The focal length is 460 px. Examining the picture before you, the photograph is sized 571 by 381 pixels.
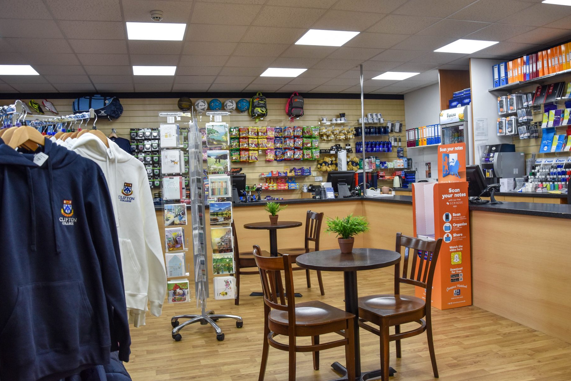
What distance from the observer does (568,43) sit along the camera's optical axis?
6.09 meters

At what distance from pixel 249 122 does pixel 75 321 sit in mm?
7981

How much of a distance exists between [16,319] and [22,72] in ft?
21.8

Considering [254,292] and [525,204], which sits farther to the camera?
[254,292]

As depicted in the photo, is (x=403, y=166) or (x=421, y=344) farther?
(x=403, y=166)

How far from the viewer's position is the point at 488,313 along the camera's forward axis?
4022 millimetres

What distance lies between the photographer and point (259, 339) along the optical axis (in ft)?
12.3

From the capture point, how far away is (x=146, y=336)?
13.0ft

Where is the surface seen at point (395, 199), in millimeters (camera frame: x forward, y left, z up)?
(5630, -1362, -106)

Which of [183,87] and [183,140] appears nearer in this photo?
[183,140]

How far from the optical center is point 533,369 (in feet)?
9.47

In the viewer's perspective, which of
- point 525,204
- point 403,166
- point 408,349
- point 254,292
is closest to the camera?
point 408,349

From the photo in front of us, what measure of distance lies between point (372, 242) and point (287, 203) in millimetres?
1311

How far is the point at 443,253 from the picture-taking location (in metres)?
4.13

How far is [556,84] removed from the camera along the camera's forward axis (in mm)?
6396

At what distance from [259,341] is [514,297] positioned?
2127mm

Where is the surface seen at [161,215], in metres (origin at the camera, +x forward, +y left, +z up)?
(6.02, 1.62, -0.33)

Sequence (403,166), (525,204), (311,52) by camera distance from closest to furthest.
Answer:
(525,204), (311,52), (403,166)

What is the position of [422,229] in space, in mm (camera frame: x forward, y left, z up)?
(4493, -1351, -386)

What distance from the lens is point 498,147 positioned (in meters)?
7.07

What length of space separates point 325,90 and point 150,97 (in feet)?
11.4

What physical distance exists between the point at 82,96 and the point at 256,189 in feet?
12.0

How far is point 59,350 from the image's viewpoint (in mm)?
1488
